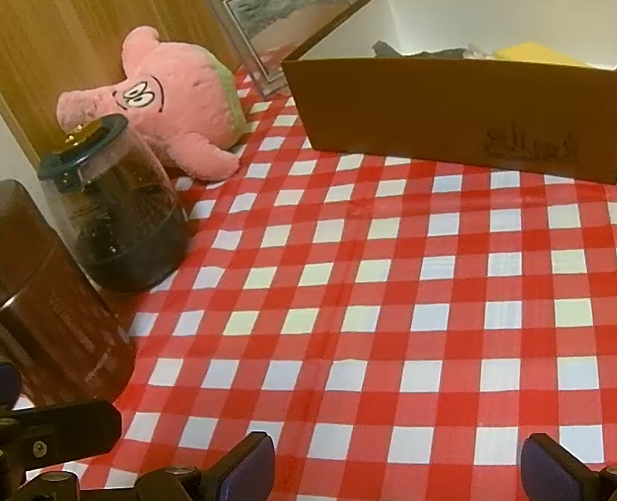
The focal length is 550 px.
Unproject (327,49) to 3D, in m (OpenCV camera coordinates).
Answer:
(0.016, -0.239, 0.637)

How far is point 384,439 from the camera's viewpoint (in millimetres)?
355

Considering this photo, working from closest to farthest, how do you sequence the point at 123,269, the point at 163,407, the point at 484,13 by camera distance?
the point at 163,407 < the point at 123,269 < the point at 484,13

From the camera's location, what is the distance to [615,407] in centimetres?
31.1

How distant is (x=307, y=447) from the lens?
1.217 ft

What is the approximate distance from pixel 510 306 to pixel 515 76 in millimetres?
199

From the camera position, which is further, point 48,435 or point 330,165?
point 330,165

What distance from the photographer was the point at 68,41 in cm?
59.8

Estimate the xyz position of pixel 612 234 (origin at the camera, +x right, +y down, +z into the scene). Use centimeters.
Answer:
(25.1, -1.8, 42.0)

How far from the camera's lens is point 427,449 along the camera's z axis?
339mm

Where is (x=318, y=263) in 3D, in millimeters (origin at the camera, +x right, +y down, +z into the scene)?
(9, 12, 513)

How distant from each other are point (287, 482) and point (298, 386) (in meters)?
0.080

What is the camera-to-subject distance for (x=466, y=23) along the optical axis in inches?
26.86

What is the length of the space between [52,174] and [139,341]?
0.177 m

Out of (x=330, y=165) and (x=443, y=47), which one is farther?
(x=443, y=47)

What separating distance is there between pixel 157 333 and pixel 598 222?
41.1cm

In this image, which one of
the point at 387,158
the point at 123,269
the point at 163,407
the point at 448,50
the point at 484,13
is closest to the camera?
the point at 163,407

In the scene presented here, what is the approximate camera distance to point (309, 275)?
505 mm

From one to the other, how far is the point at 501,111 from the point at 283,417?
0.324 meters

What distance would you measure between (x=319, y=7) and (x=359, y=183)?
1.238 ft

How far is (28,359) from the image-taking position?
0.407m

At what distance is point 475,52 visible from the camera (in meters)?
0.704
